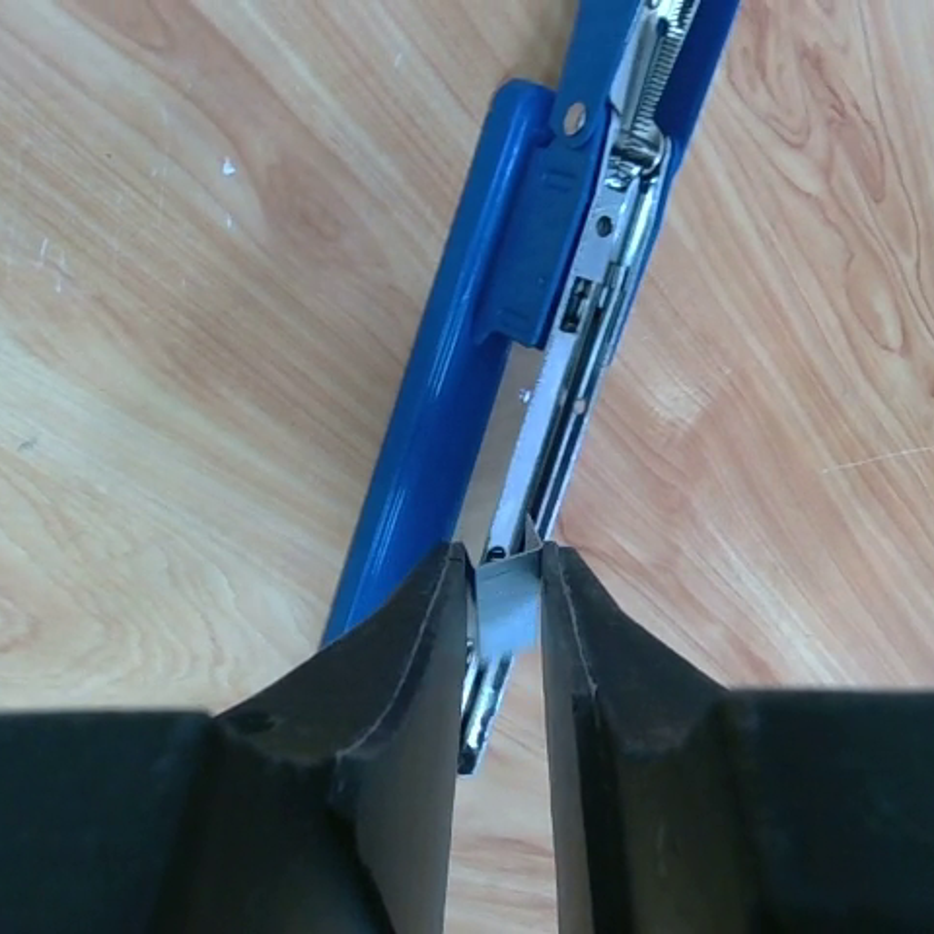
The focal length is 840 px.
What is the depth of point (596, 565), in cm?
23.0
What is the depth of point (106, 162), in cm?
13.5
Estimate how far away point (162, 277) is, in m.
0.146
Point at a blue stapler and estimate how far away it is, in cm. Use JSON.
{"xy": [582, 144], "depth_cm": 14.9}
